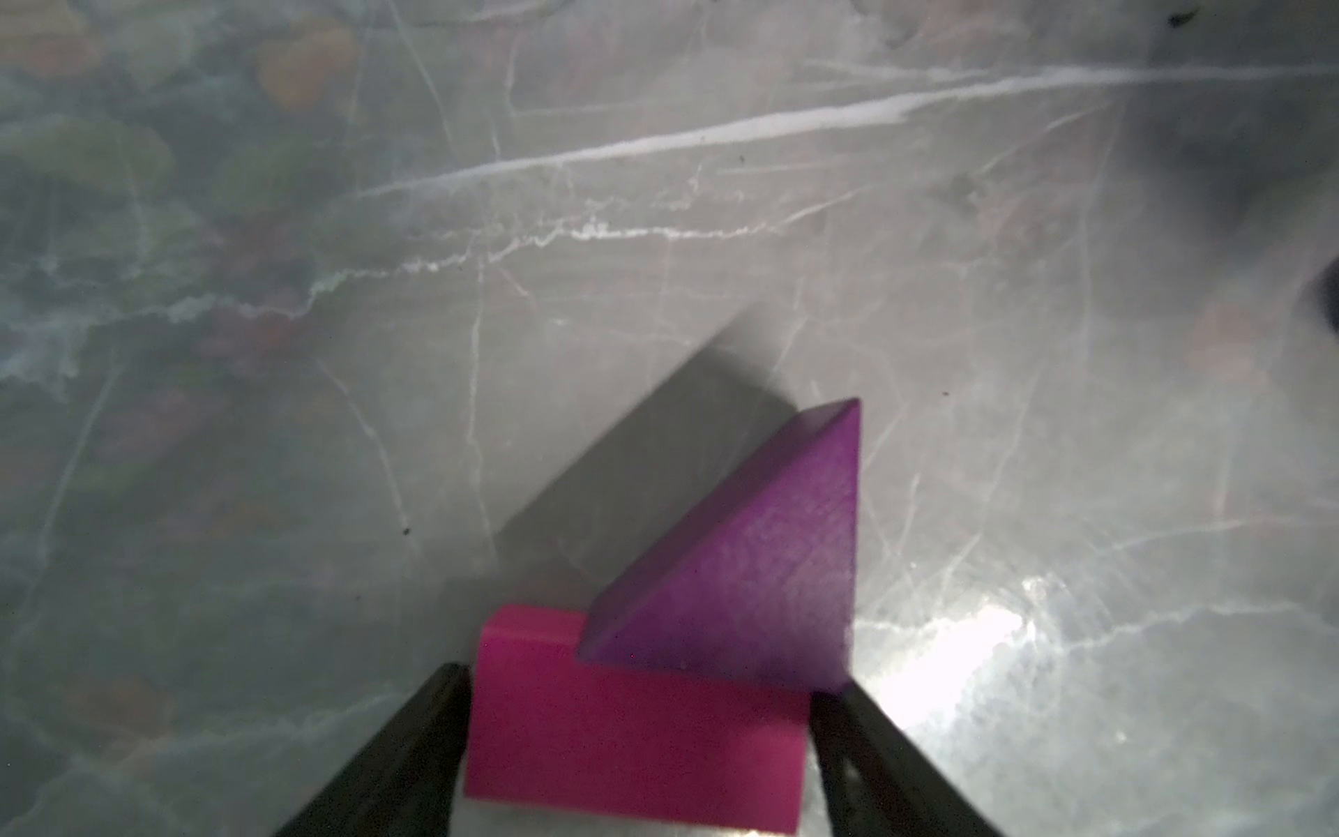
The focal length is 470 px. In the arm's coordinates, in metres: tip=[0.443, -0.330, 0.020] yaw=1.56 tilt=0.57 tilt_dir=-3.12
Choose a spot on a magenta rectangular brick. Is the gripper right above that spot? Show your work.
Magenta rectangular brick: at (630, 745)
Where the gripper would land: (650, 685)
Error right in the picture ≈ -0.004 m
Error up in the picture ≈ -0.004 m
Picture right, in the arm's axes = (cos(yaw), sin(yaw)) = (cos(1.56), sin(1.56)) = (0.011, 1.000)
Picture up, in the arm's axes = (-sin(yaw), cos(yaw)) = (-1.000, 0.011)
Move = error right × picture right + error up × picture up = -0.004 × (0.011, 1.000) + (-0.004) × (-1.000, 0.011) = (0.004, -0.004) m
Goal = tip + move = (0.443, -0.330) + (0.004, -0.004) = (0.447, -0.334) m
Distance to move = √(0.004² + (-0.004)²) = 0.006 m
Lined up (within 0.02 m)? 0.006 < 0.02, so yes
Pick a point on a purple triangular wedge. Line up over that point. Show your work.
Purple triangular wedge: at (740, 579)
Where the gripper would land: (650, 685)
Error right in the picture ≈ 0.015 m
Error up in the picture ≈ 0.023 m
Picture right, in the arm's axes = (cos(yaw), sin(yaw)) = (cos(1.56), sin(1.56)) = (0.011, 1.000)
Picture up, in the arm's axes = (-sin(yaw), cos(yaw)) = (-1.000, 0.011)
Move = error right × picture right + error up × picture up = 0.015 × (0.011, 1.000) + 0.023 × (-1.000, 0.011) = (-0.023, 0.015) m
Goal = tip + move = (0.443, -0.330) + (-0.023, 0.015) = (0.420, -0.315) m
Distance to move = √((-0.023)² + 0.015²) = 0.027 m
Lined up to begin with (within 0.02 m)? 0.027 ≥ 0.02, so no
